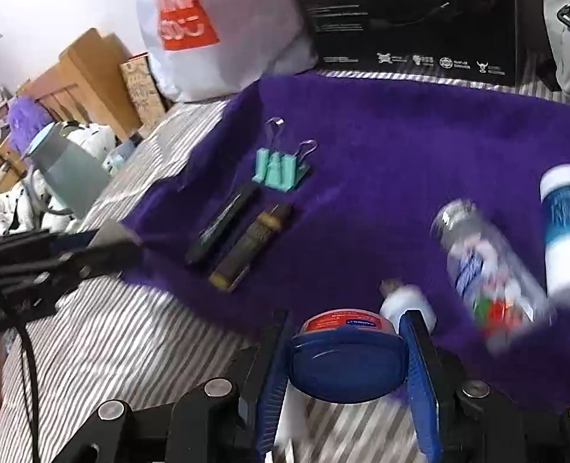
Please report the distance between the lens and the point at <436, 152>. Give it in inches.
about 9.5 inches
Please tell me whether the point at <512, 158> or the point at <549, 188> is farther from the camera.
the point at <512, 158>
How distant is the point at <428, 85> from the point at <117, 377>? Give it in inches.
about 13.1 inches
Which object has the greater depth, the point at <556, 393> or the point at <428, 85>?
the point at <428, 85>
